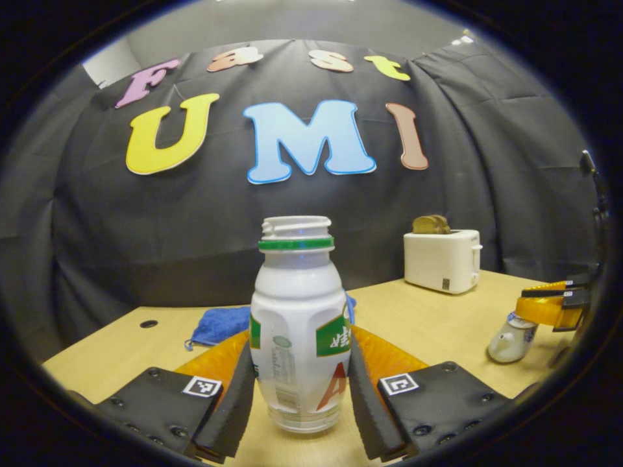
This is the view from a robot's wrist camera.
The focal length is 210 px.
### does the surface at (x=291, y=80) exceed 30 cm in distance from the camera
Answer yes or no.
yes

### How far from the camera would you say the surface at (x=378, y=226) is? Report lengths in cm.
about 62.8 cm

### Camera distance of the surface at (x=324, y=220)? Report lengths in cm.
about 10.4 cm

### Next: depth of the surface at (x=454, y=150) minus depth of the surface at (x=224, y=352). Report lengths in cm.
about 60.5 cm

### Please estimate how far the surface at (x=454, y=150) lies from the surface at (x=291, y=80). Report lengths in cm.
about 74.3 cm

